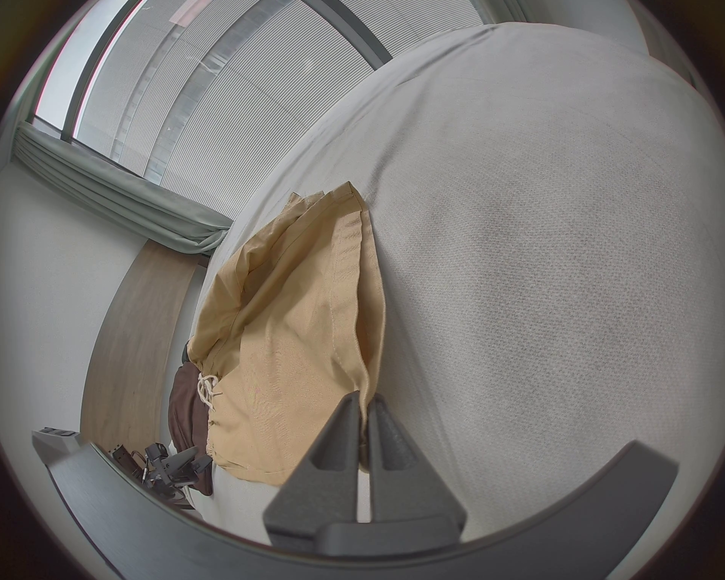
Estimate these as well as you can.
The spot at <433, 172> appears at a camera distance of 14.5cm.
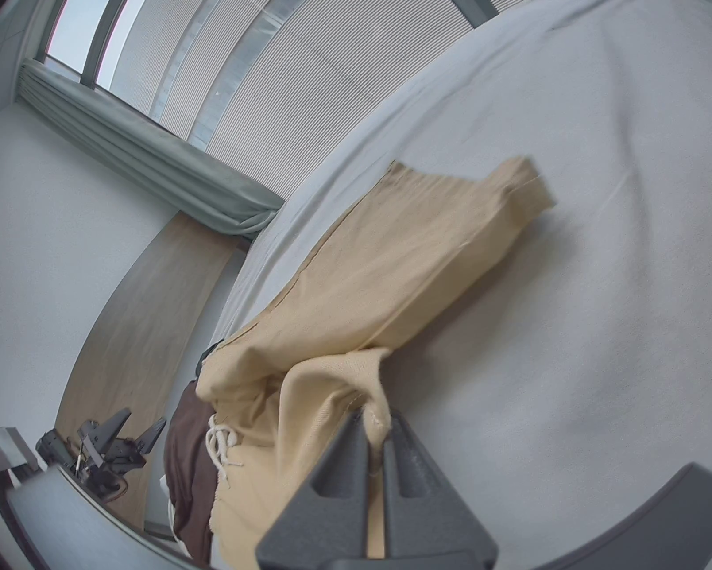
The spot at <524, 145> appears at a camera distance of 12.0cm.
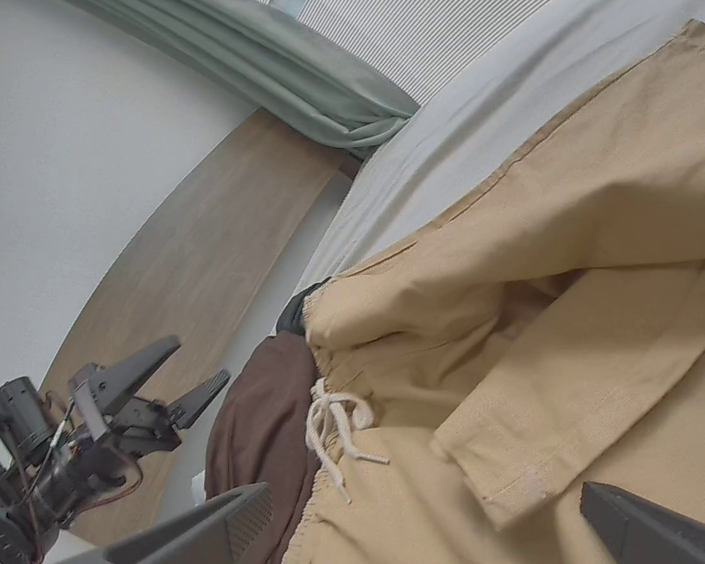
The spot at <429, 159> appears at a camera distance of 47.7cm.
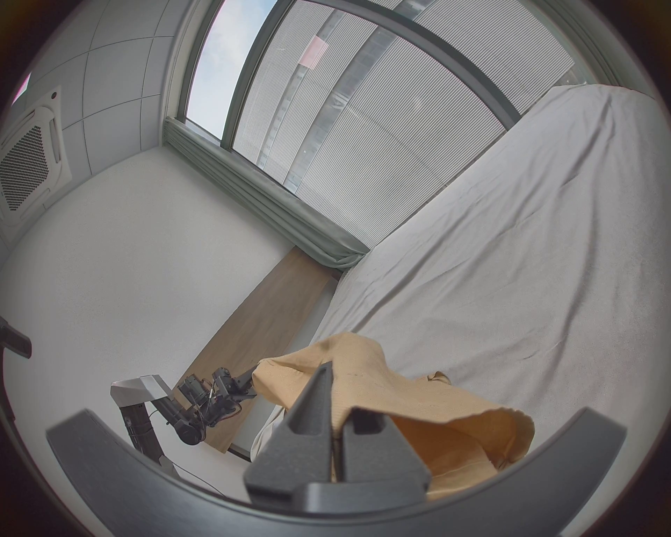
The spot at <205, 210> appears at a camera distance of 127.3cm.
